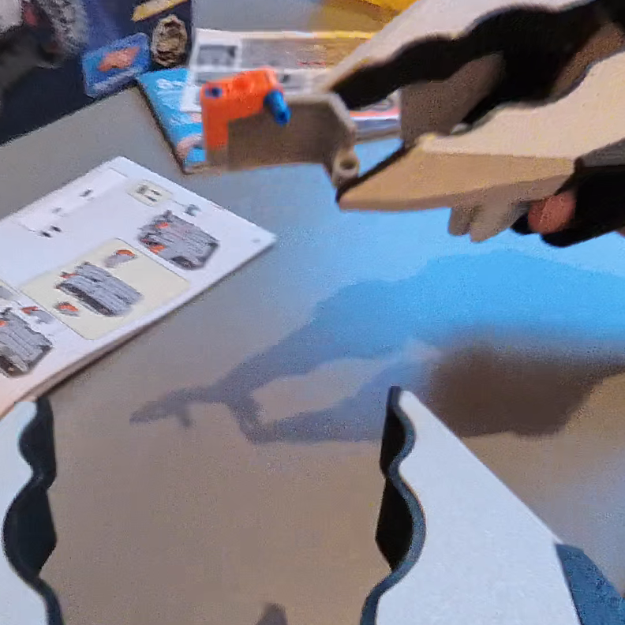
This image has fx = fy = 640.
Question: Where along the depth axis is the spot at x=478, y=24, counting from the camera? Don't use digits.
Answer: Twenty-two centimetres.

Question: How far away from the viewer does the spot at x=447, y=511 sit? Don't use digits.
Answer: Nine centimetres.

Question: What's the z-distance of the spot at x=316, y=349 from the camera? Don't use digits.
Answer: Thirty centimetres.

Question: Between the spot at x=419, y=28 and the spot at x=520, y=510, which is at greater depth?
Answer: The spot at x=419, y=28.

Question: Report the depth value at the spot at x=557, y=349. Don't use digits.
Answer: Thirty-one centimetres.

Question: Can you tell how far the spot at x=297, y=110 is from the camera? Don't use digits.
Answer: Twenty centimetres.

